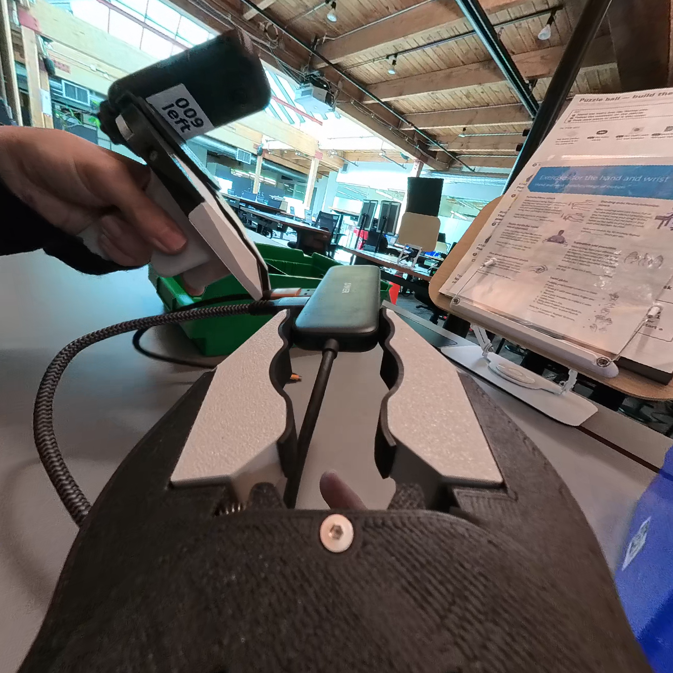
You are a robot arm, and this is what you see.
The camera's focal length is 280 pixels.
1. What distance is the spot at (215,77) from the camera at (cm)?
19.3 cm.
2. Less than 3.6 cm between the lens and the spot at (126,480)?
No.
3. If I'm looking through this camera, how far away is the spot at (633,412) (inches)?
98.7 in.
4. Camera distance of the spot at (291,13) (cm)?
407.8 cm.
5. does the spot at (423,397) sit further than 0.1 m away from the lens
No.
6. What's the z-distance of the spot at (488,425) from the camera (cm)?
7.4 cm.
